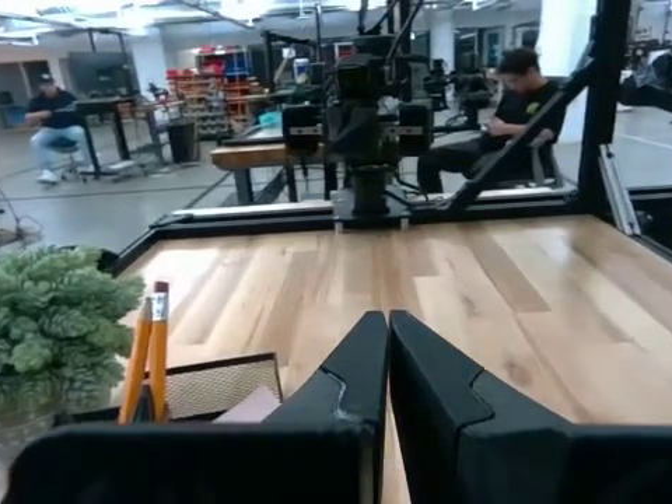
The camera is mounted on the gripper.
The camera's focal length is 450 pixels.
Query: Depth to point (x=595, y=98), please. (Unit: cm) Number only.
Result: 67
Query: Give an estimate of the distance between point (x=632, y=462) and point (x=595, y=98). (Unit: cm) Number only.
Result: 78
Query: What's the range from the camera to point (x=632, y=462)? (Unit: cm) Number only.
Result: 3
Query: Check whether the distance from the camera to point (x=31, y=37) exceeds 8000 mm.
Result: no
